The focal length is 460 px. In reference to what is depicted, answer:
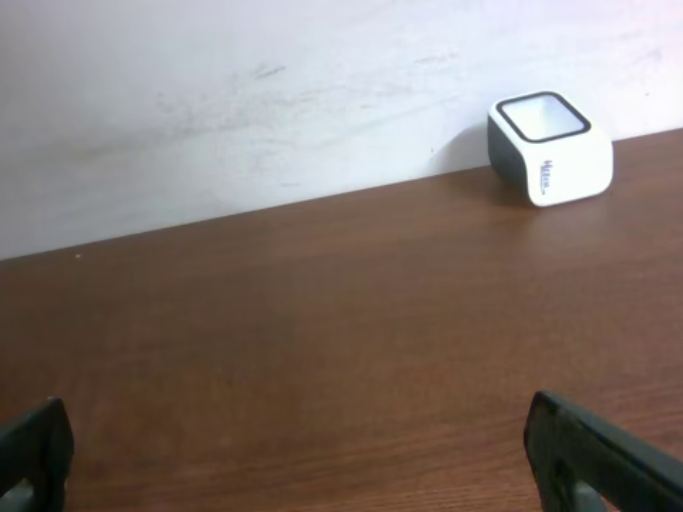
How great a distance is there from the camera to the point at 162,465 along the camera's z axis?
0.29m

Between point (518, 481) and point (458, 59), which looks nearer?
point (518, 481)

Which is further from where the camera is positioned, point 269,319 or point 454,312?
point 269,319

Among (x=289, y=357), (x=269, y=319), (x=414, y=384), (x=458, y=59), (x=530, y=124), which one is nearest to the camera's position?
(x=414, y=384)

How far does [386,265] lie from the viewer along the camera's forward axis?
46.0cm

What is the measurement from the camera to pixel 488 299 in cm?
39.0

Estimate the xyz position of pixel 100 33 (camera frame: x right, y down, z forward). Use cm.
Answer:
(-28.3, -26.2, 51.6)

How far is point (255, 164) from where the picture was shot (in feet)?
1.99

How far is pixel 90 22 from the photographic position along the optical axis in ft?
1.67

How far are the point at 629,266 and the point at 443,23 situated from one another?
0.34 metres

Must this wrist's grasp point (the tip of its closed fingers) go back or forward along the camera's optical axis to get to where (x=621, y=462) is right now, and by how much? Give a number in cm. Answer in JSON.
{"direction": "back", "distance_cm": 2.2}

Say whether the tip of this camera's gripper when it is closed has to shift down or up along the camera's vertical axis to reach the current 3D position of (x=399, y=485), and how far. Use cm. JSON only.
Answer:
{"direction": "down", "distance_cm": 9.4}

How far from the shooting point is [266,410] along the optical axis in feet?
1.05

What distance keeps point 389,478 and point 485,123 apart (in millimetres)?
477

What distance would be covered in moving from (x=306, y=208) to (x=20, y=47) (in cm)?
39.5

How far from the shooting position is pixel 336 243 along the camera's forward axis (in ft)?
1.68

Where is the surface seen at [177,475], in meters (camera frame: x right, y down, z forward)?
(-0.105, 0.140, 0.284)

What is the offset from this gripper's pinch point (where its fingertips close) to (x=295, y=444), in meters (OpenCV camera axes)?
(-0.021, 0.087, 0.199)

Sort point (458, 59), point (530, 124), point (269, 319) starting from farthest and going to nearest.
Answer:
point (458, 59) > point (530, 124) > point (269, 319)

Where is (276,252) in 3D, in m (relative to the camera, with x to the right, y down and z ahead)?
(-0.074, -0.004, 0.518)

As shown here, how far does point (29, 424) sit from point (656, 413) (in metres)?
0.32

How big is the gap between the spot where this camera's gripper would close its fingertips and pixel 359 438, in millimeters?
213

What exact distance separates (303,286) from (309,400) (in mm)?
146

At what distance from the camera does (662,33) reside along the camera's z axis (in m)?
0.57

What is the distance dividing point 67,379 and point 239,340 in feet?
0.51

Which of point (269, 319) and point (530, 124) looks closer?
point (269, 319)

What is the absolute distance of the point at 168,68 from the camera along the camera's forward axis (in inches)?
21.32
